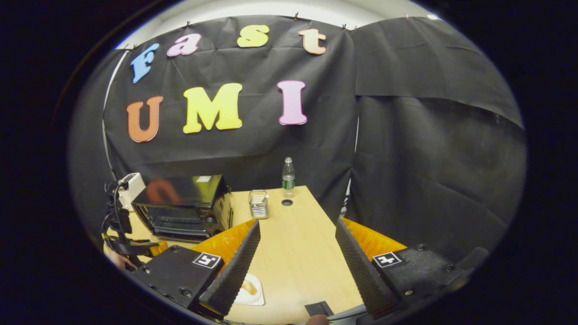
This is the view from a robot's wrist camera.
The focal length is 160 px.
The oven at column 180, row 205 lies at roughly 34.4 cm from the camera.
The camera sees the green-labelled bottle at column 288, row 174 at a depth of 72.0 cm.
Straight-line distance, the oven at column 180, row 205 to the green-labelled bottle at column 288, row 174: 49.2 cm.
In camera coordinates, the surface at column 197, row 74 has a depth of 64.0 cm.
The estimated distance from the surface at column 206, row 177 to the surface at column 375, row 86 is 107.4 cm.
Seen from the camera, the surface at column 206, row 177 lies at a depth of 52.2 cm.
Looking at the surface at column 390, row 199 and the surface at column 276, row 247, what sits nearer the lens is the surface at column 276, row 247.
